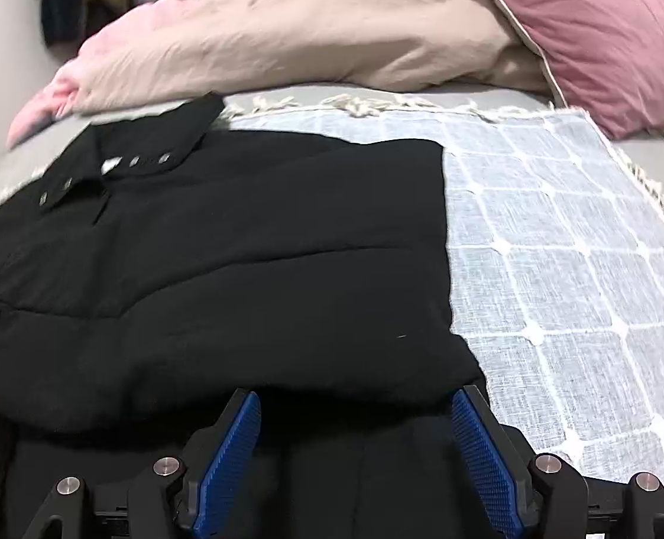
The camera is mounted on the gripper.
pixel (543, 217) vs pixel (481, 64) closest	pixel (543, 217)
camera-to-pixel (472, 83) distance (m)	0.465
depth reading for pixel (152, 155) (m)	0.333
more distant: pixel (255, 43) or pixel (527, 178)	pixel (255, 43)
